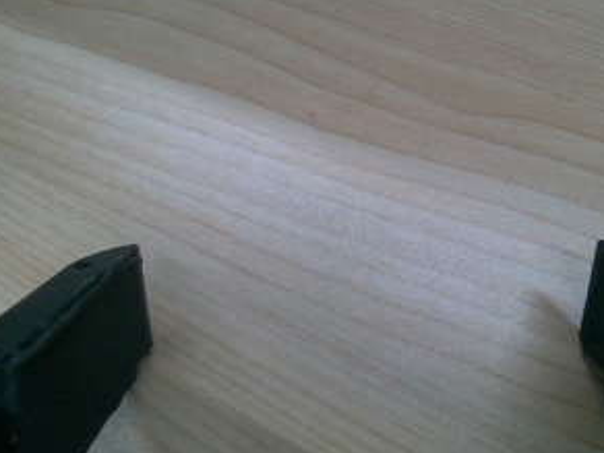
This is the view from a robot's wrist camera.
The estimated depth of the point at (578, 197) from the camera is 10.9 centimetres.
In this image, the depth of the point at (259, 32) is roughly 14.1 centimetres.
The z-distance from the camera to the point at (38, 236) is 11.2 centimetres.
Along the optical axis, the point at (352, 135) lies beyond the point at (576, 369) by 3.0 centimetres.
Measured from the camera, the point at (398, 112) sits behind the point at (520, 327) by 2.8 centimetres.
